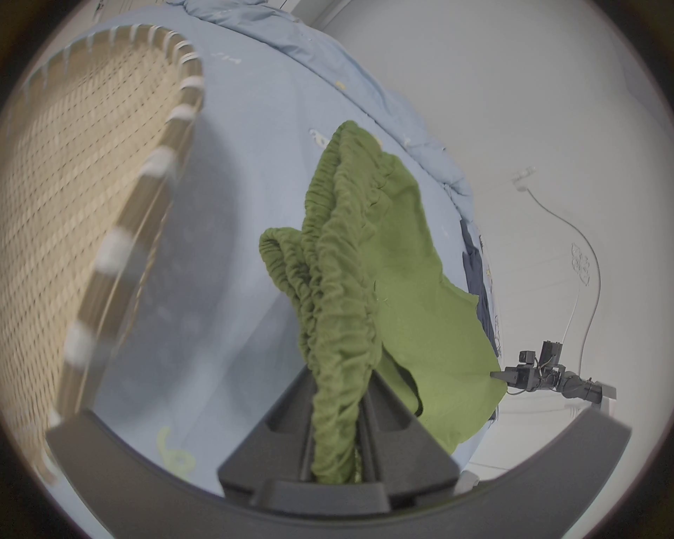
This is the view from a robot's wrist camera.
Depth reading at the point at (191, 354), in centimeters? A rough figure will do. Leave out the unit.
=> 8
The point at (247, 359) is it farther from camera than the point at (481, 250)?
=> no
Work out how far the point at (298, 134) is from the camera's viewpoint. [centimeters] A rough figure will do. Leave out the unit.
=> 19
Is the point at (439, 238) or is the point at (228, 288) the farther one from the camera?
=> point at (439, 238)
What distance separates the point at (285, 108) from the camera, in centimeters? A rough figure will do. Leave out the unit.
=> 19
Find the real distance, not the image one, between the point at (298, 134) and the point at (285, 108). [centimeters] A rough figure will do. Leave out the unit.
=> 5
